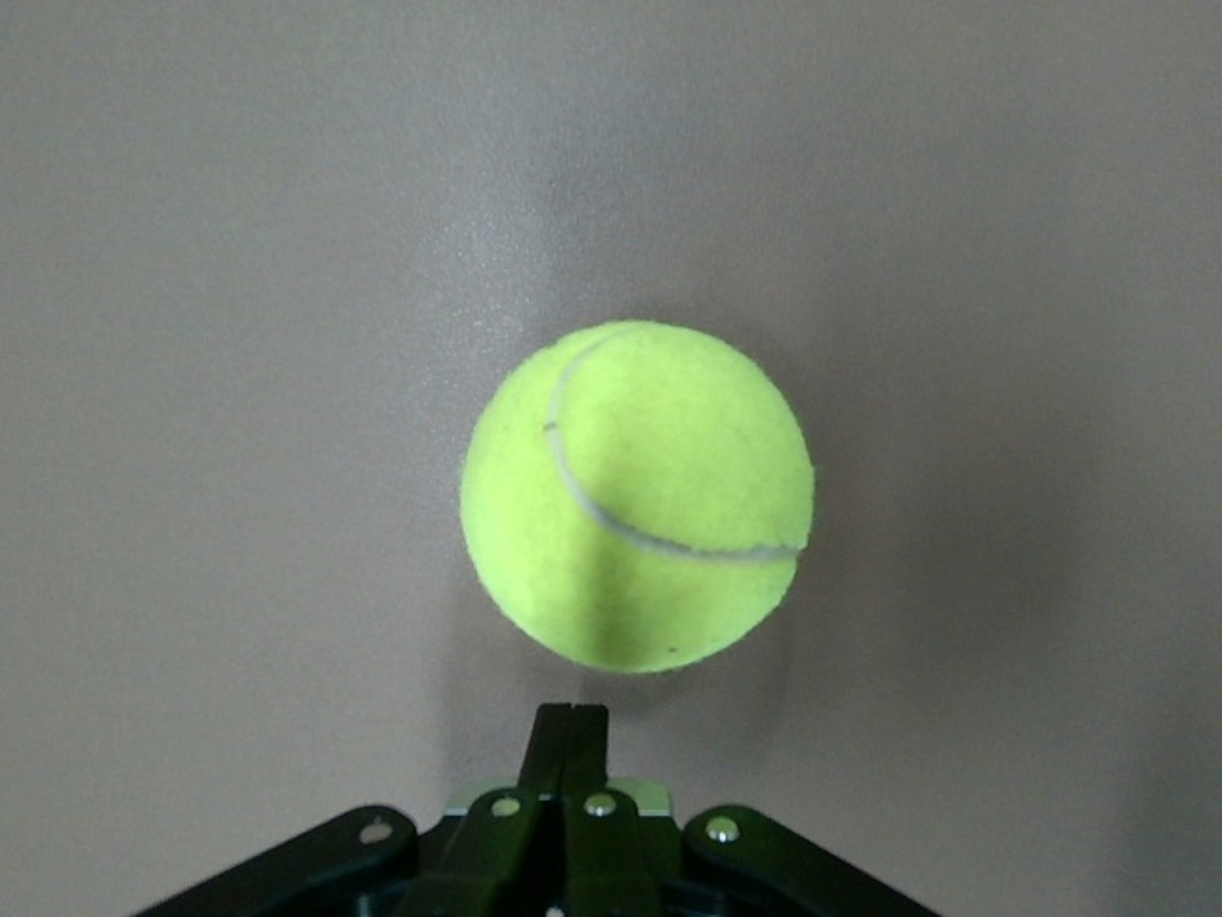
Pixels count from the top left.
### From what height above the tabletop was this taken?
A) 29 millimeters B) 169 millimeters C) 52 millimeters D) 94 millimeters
B)

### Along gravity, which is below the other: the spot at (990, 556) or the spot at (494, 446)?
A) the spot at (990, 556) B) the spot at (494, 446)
A)

